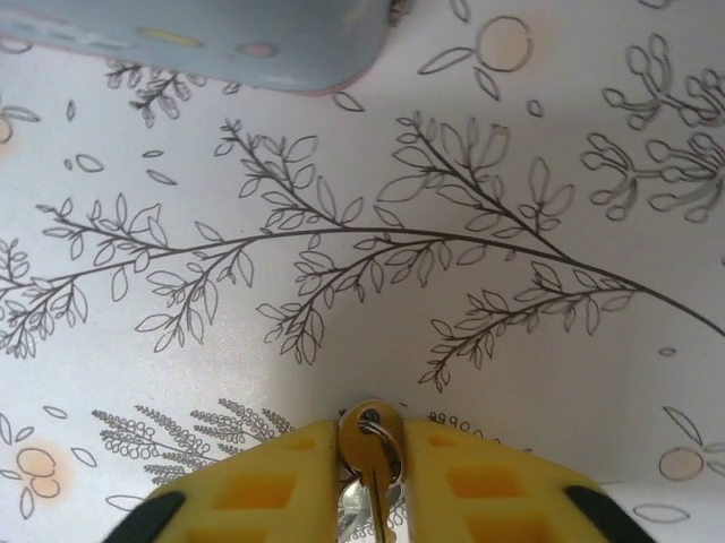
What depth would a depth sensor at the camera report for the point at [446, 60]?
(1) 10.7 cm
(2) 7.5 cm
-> 2
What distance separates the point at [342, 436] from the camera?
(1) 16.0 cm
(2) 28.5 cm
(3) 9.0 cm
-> 3
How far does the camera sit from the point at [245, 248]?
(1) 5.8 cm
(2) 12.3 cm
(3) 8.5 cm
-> 3
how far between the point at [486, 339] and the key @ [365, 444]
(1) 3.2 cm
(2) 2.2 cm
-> 1
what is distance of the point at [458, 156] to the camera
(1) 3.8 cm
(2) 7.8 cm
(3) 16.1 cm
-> 2
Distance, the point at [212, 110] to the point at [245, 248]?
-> 2.6 cm
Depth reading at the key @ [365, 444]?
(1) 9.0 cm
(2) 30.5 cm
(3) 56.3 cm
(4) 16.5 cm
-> 1
